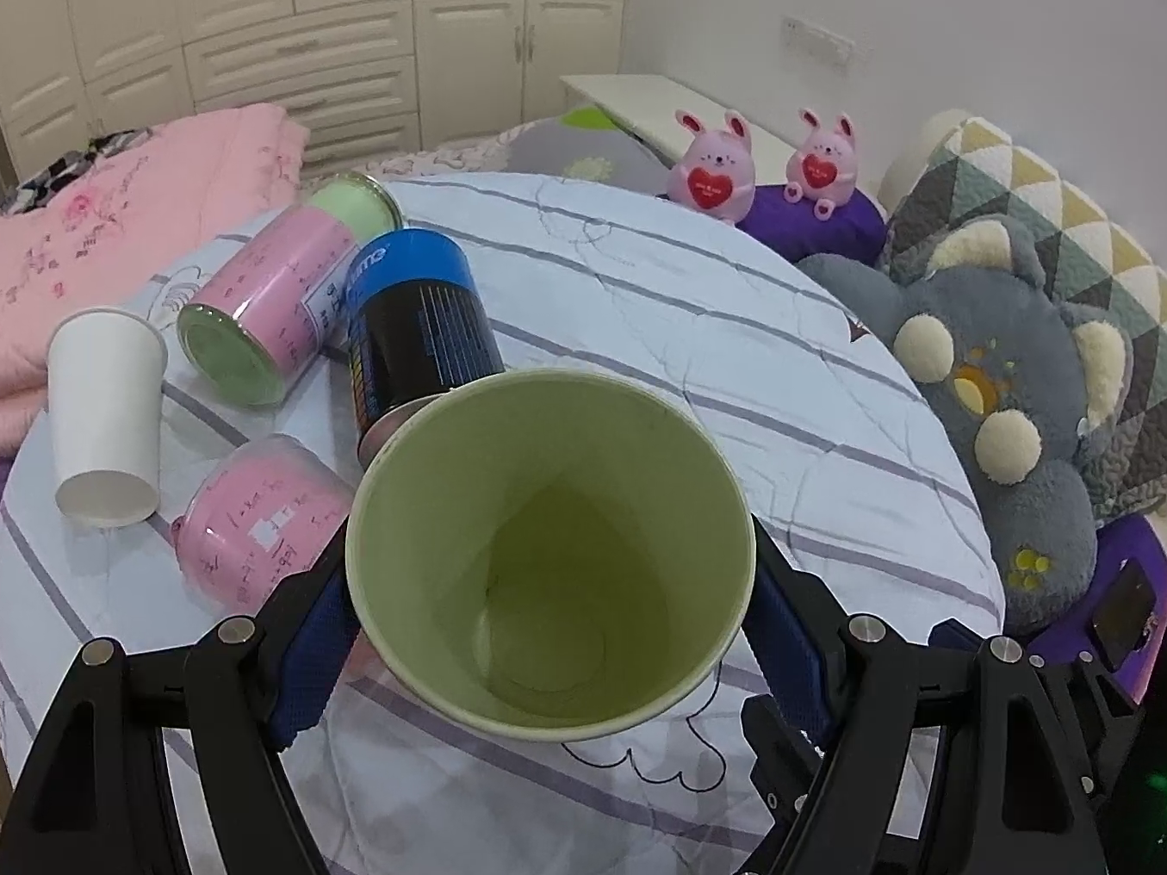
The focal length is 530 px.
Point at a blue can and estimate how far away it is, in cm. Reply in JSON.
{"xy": [422, 337], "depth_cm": 19.3}
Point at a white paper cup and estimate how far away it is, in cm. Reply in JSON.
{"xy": [107, 360], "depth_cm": 17.8}
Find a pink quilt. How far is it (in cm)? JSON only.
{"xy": [207, 158], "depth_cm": 87.1}
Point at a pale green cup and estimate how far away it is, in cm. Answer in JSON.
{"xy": [551, 538], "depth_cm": 14.4}
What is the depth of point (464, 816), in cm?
12.5
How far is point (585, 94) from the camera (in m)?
1.350
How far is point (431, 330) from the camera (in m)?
0.196
